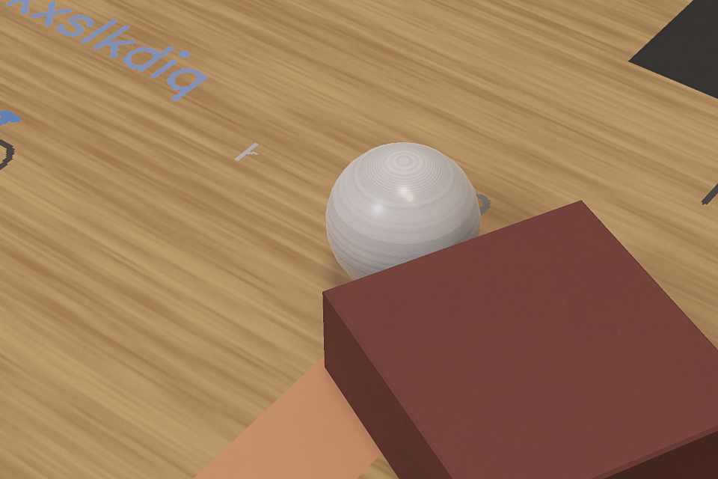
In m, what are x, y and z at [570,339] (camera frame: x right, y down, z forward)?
(0.049, 0.023, 0.386)

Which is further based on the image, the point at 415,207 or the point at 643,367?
the point at 415,207

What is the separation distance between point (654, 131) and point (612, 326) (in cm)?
11.3

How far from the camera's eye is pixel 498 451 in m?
0.361

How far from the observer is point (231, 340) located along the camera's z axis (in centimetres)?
42.5

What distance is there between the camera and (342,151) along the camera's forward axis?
1.573ft

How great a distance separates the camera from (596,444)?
0.362 m

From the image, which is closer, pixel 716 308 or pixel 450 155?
pixel 716 308

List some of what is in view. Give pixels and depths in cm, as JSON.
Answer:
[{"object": "ball", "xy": [399, 208], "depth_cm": 40.8}]

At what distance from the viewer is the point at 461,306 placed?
1.291ft

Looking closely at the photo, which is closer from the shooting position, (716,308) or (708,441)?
(708,441)

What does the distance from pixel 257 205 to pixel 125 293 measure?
0.158 feet

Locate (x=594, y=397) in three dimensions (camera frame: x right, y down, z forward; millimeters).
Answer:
(53, 35, 372)

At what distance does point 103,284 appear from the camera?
17.32 inches

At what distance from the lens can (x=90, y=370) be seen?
1.369 ft

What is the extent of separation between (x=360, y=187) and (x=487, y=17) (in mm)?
134

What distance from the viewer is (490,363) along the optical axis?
1.247 ft

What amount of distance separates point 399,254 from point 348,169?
2.7cm
